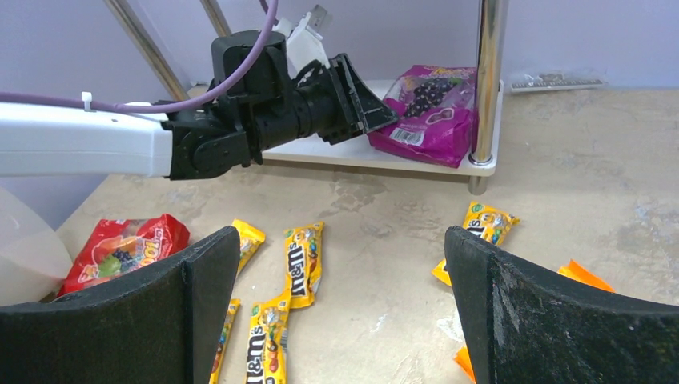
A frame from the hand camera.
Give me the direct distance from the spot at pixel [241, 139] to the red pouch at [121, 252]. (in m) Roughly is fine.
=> 0.32 meters
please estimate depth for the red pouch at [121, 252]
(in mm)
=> 507 millimeters
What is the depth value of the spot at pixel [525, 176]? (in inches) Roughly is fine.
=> 20 inches
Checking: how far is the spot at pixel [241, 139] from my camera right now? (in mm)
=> 332 millimeters
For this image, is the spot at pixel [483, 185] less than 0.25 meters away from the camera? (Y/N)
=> N
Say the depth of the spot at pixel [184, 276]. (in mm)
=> 97 millimeters
